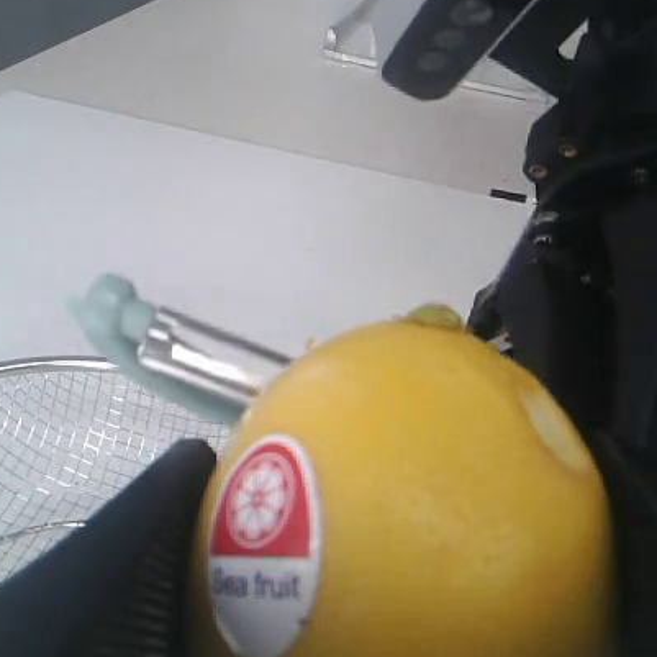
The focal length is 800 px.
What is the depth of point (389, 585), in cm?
8.2
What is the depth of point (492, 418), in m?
0.093
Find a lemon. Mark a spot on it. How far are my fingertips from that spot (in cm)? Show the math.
Where the fingertips would meet: at (403, 494), depth ≈ 12.0 cm
Lemon: at (412, 530), depth ≈ 8.4 cm
Forward = object depth - fingertip depth = 8.4 - 12.0 = -3.6 cm
Right of the fingertips ≈ 0.0 cm
Down from the fingertips ≈ -0.6 cm
Straight-line distance = √(forward² + right² + down²) = √((-3.6)² + 0.0² + (-0.6)²) = 3.6 cm
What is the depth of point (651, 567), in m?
0.091
